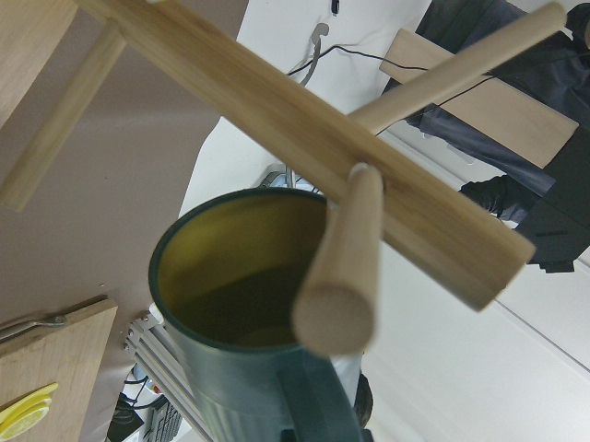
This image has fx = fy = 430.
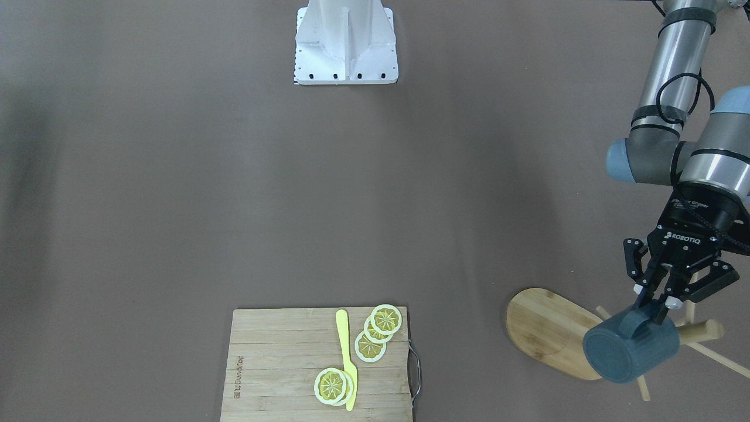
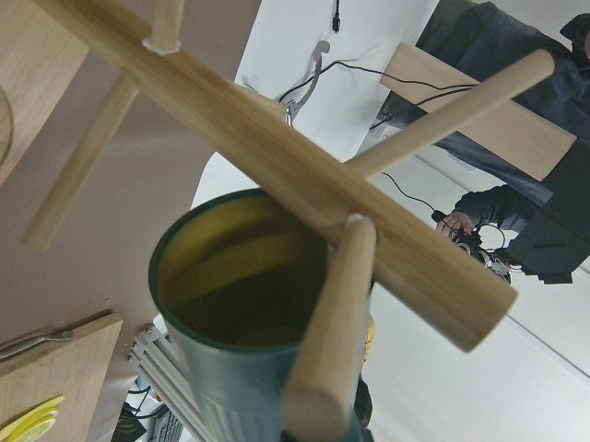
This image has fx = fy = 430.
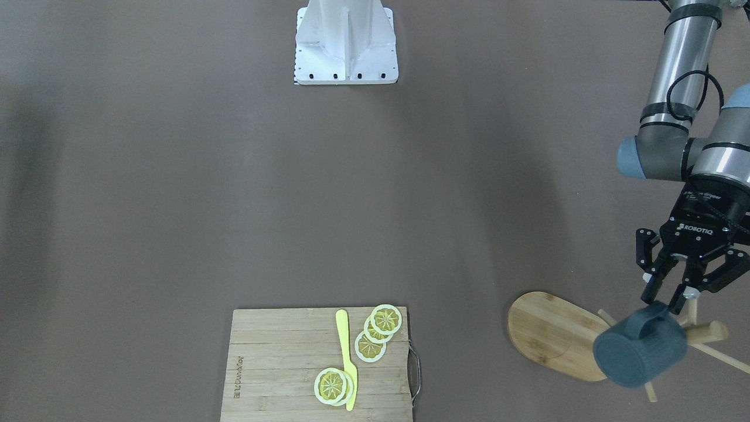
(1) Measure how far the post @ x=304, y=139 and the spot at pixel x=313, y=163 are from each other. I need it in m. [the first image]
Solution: 0.009 meters
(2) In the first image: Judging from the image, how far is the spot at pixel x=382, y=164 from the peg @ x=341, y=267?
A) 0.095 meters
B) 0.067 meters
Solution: B
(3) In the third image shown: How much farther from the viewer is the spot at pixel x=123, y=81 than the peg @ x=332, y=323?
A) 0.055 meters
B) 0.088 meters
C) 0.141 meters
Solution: B
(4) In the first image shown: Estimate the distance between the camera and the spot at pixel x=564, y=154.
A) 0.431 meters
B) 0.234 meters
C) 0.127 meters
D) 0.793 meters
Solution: D
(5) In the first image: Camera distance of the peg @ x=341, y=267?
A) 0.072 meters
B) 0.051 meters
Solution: A
